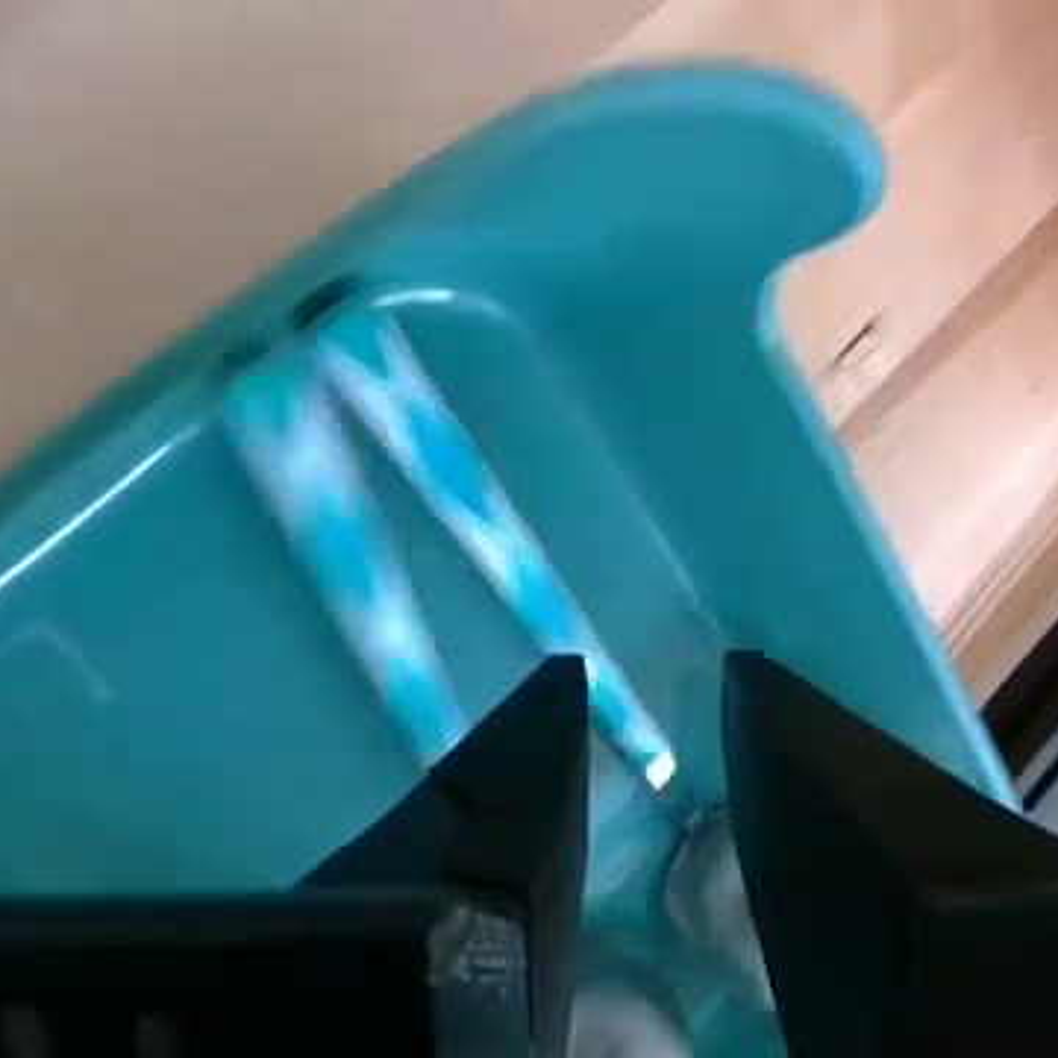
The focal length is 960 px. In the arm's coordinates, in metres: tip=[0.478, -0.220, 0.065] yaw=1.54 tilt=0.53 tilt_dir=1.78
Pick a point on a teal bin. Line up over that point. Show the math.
Teal bin: at (72, 715)
Spot straight below the gripper: (453, 566)
Error right in the picture ≈ -0.059 m
Error up in the picture ≈ -0.019 m
Picture right, in the arm's axes = (cos(yaw), sin(yaw)) = (cos(1.54), sin(1.54)) = (0.031, 1.000)
Picture up, in the arm's axes = (-sin(yaw), cos(yaw)) = (-1.000, 0.031)
Move = error right × picture right + error up × picture up = -0.059 × (0.031, 1.000) + (-0.019) × (-1.000, 0.031) = (0.017, -0.060) m
Target = tip + move = (0.478, -0.220) + (0.017, -0.060) = (0.495, -0.280) m
Length of the move = √(0.017² + (-0.060)²) = 0.062 m
Lined up already (within 0.02 m)? 0.062 ≥ 0.02, so no
